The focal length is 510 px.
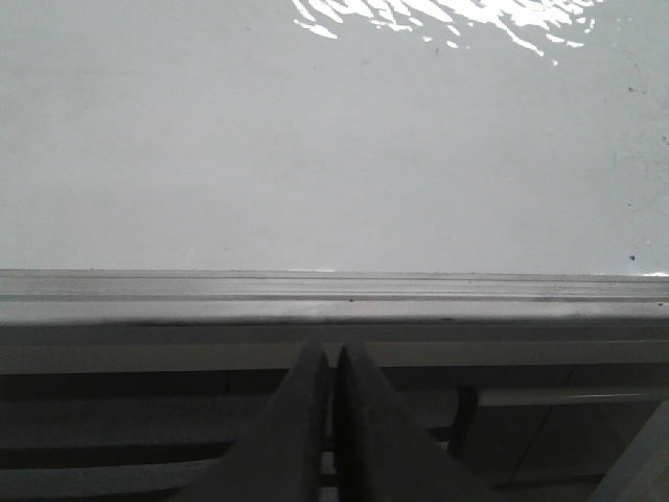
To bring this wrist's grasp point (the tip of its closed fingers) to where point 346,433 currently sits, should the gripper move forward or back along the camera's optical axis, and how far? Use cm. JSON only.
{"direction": "back", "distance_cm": 2.6}

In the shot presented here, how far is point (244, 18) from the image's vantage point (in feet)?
0.67

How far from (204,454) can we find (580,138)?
26.2 cm

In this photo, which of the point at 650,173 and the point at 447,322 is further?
the point at 650,173

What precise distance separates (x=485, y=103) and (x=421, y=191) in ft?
0.16

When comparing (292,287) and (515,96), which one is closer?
(292,287)

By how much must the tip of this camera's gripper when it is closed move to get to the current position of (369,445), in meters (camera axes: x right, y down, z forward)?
(0.005, -0.003, -0.043)

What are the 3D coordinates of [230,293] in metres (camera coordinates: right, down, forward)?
(-0.040, 0.024, 0.195)

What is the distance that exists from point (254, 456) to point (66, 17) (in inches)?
7.42

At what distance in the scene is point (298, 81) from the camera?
0.21 metres

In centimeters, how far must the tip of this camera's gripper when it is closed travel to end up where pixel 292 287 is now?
8.6

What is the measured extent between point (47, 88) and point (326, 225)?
0.378 ft

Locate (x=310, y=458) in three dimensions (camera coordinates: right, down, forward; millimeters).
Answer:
(-3, 31, 69)

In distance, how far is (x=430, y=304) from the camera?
8.12 inches

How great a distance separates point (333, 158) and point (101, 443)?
210mm

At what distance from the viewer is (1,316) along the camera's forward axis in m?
0.18

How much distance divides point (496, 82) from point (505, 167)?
0.121ft

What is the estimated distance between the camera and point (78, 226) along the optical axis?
0.19m

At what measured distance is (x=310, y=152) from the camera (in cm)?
20.6

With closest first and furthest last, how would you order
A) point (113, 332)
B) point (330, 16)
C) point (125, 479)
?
point (113, 332) < point (330, 16) < point (125, 479)

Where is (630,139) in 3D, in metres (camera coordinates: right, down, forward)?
(0.130, -0.040, 0.229)

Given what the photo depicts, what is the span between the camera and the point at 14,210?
18.8 centimetres

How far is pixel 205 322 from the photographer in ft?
0.62

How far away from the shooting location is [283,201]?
0.20 meters

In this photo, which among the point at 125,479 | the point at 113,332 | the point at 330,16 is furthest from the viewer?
the point at 125,479

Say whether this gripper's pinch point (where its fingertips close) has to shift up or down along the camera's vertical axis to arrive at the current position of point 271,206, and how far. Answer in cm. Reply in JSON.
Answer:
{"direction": "up", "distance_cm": 4.2}
